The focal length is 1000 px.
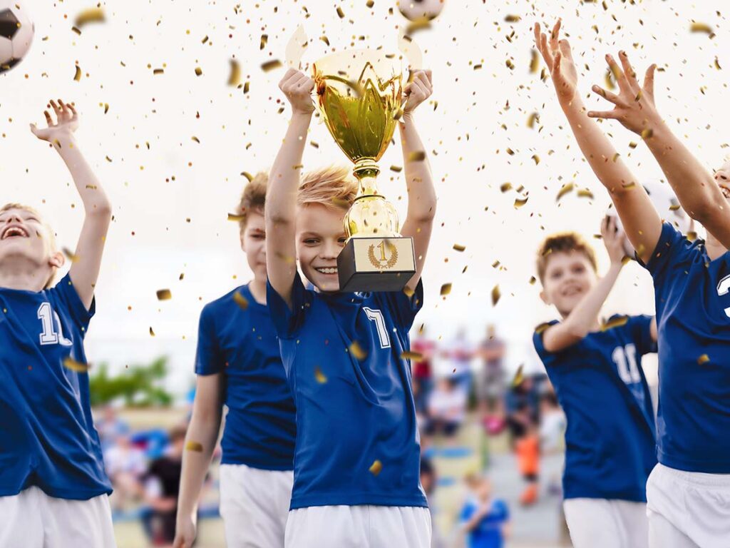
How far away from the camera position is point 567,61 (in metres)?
3.45

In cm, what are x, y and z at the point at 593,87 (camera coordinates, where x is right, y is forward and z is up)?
(72, 315, 59)

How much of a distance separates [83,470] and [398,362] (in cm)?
126

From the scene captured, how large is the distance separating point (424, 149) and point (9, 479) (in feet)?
5.97

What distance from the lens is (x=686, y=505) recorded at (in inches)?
127

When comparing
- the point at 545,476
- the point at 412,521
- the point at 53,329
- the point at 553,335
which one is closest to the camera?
the point at 412,521

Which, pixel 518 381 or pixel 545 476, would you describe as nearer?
pixel 518 381

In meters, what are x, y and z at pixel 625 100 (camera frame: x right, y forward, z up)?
(0.84, 3.22, 0.56)

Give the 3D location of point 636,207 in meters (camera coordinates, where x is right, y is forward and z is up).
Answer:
(0.94, 3.47, 0.23)

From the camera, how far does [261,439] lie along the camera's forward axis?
413 centimetres

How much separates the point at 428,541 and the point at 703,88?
1834 millimetres

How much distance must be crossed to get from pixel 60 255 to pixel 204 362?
0.77m

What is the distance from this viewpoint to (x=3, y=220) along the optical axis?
4.04 meters

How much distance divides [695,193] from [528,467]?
821 cm

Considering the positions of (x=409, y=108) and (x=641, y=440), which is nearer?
(x=409, y=108)

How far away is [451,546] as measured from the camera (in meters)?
8.96

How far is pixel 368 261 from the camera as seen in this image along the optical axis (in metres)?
2.88

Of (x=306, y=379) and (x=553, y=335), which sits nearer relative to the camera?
(x=306, y=379)

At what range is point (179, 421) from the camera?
956cm

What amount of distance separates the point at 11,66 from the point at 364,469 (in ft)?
8.18

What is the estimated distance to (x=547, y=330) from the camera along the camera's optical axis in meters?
4.80

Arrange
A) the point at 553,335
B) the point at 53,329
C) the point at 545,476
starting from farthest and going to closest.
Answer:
the point at 545,476 > the point at 553,335 > the point at 53,329

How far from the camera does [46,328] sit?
149 inches
